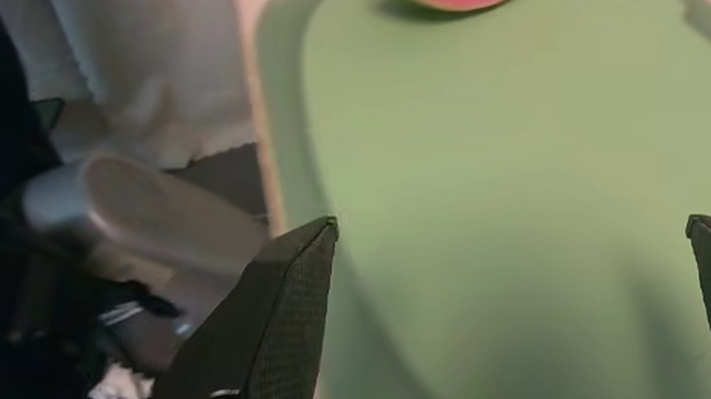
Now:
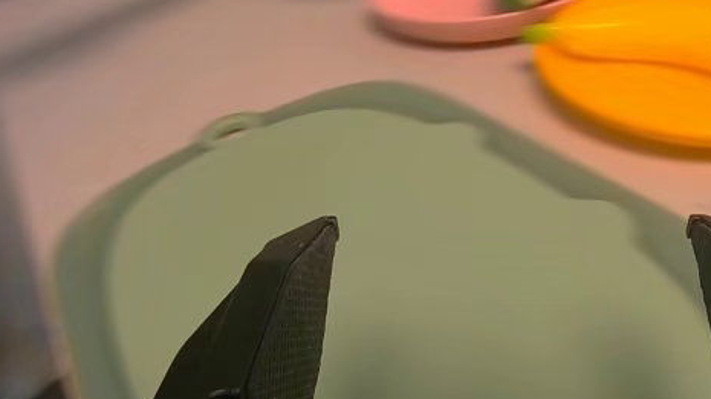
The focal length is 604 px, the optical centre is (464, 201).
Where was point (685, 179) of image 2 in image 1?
out of view
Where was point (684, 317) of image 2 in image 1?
out of view
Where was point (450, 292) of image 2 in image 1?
[623, 151]
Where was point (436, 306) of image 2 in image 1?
[607, 160]
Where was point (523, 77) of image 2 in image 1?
out of view
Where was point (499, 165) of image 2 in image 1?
[699, 44]
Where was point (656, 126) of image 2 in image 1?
out of view
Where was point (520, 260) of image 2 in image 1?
[702, 140]
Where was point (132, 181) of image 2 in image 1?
out of view
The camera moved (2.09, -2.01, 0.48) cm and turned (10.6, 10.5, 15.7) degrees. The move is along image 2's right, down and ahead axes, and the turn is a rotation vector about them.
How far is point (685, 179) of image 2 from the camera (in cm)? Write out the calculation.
Match in image 1: out of view, so can't triangulate
Estimated depth ≈ 25.2 cm
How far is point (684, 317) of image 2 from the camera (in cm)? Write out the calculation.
Match in image 1: out of view, so can't triangulate
Estimated depth ≈ 19.8 cm
